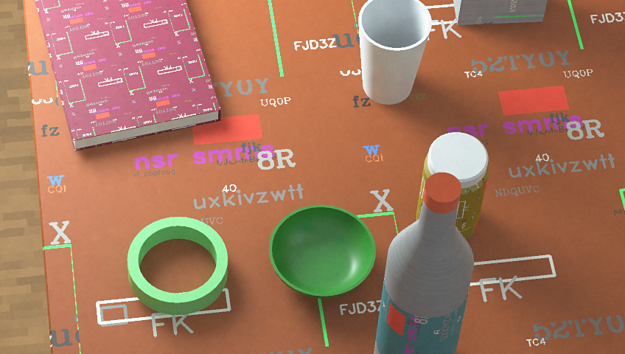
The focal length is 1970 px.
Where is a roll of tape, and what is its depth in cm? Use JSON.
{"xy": [177, 231], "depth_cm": 192.7}
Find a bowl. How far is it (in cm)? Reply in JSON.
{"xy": [322, 251], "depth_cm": 193.2}
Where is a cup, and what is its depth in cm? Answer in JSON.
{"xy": [396, 33], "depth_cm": 202.3}
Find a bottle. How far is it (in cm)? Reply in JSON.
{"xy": [427, 277], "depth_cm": 168.6}
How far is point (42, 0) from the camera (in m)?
2.070
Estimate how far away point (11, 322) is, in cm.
294.8
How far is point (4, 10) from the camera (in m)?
3.273
